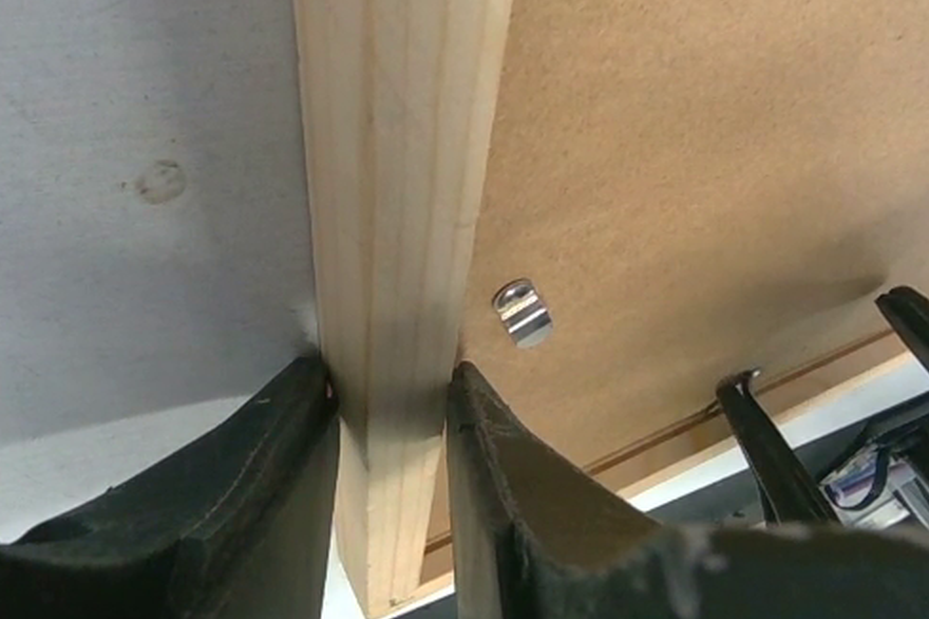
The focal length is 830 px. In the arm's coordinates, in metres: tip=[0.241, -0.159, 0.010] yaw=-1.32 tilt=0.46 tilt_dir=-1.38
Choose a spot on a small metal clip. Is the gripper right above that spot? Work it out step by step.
Small metal clip: at (519, 306)
Going straight down, the gripper lands at: (383, 373)
Error right in the picture ≈ 0.027 m
Error up in the picture ≈ 0.008 m
Picture right, in the arm's axes = (cos(yaw), sin(yaw)) = (cos(-1.32), sin(-1.32)) = (0.248, -0.969)
Picture up, in the arm's axes = (-sin(yaw), cos(yaw)) = (0.969, 0.248)
Move = error right × picture right + error up × picture up = 0.027 × (0.248, -0.969) + 0.008 × (0.969, 0.248) = (0.014, -0.024) m
New position = tip + move = (0.241, -0.159) + (0.014, -0.024) = (0.255, -0.183) m
Distance to move = √(0.014² + (-0.024)²) = 0.028 m
Lined up (within 0.02 m)? 0.028 ≥ 0.02, so no
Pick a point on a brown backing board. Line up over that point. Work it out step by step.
Brown backing board: at (861, 88)
Going straight down, the gripper lands at: (383, 373)
Error right in the picture ≈ 0.097 m
Error up in the picture ≈ 0.031 m
Picture right, in the arm's axes = (cos(yaw), sin(yaw)) = (cos(-1.32), sin(-1.32)) = (0.248, -0.969)
Picture up, in the arm's axes = (-sin(yaw), cos(yaw)) = (0.969, 0.248)
Move = error right × picture right + error up × picture up = 0.097 × (0.248, -0.969) + 0.031 × (0.969, 0.248) = (0.054, -0.086) m
New position = tip + move = (0.241, -0.159) + (0.054, -0.086) = (0.295, -0.245) m
Distance to move = √(0.054² + (-0.086)²) = 0.102 m
Already lined up (within 0.02 m)? 0.102 ≥ 0.02, so no
